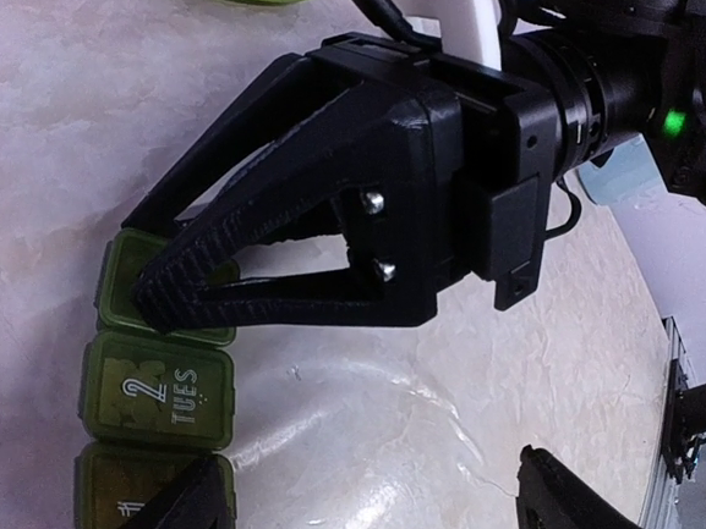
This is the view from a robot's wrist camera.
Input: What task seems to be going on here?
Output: Handling a pill organizer with a robot gripper
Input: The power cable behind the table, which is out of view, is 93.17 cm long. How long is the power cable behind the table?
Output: The power cable behind the table is 93.17 cm long.
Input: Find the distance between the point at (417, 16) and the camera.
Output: 10.6 cm
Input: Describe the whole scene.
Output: A black robotic gripper with ribbed, open-framed fingers reaches over a row of green, see-through compartments on a pale, marbled surface. Part of a light blue object shows behind the gripper at the right, and more dark equipment sits at the edges of the view.
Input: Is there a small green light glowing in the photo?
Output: Yes, a small green light is glowing on the black equipment at the upper right.
